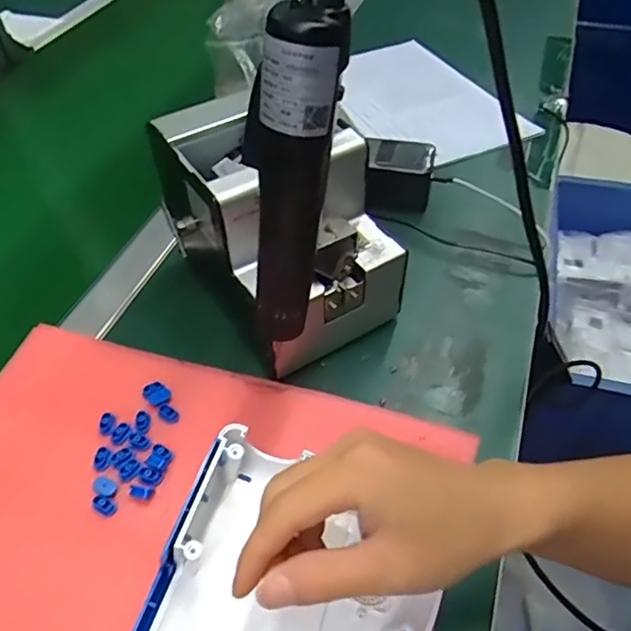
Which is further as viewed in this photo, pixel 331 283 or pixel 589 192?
pixel 589 192

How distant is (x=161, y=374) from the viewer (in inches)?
17.38

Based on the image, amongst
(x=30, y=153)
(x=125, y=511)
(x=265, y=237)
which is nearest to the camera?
(x=265, y=237)

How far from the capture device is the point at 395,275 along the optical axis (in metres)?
0.438

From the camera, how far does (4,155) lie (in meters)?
1.019

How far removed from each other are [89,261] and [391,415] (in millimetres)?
956

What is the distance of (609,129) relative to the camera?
1419 millimetres

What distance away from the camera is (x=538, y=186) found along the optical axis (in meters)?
0.630

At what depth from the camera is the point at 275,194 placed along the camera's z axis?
0.305m

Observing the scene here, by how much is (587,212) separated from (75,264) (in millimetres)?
1001

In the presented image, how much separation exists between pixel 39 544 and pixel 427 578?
0.845 feet

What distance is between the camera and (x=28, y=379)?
431mm

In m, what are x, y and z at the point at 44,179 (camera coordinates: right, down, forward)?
(-0.502, -0.253, 1.047)

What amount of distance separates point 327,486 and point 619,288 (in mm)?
784

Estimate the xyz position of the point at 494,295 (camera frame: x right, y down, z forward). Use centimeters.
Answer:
(16.3, -1.8, 51.4)

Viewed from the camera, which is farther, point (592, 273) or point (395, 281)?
point (592, 273)

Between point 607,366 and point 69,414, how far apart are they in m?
0.672

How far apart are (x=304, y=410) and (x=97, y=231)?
34.15 inches

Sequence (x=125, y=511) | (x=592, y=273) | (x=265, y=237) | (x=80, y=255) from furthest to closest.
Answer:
(x=80, y=255) > (x=592, y=273) > (x=125, y=511) > (x=265, y=237)

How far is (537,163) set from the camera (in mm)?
655

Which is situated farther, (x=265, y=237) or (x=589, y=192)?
(x=589, y=192)

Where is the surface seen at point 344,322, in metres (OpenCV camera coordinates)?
(0.023, 0.005, 0.446)

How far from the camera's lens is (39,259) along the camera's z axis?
1.190 metres
